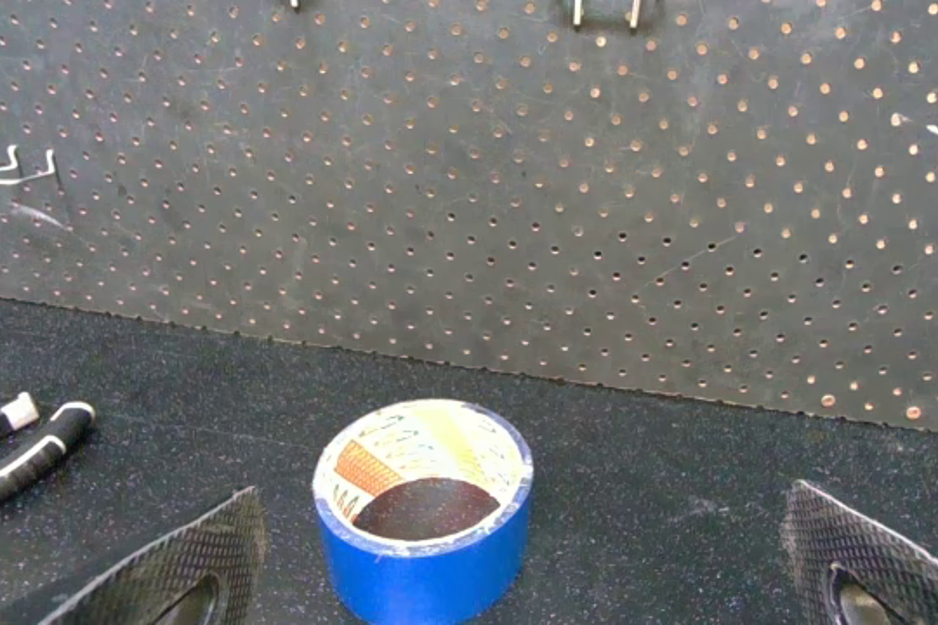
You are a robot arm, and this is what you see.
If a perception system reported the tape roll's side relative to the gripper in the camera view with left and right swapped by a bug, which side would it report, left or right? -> right
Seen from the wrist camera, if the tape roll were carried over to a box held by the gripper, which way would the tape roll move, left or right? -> right
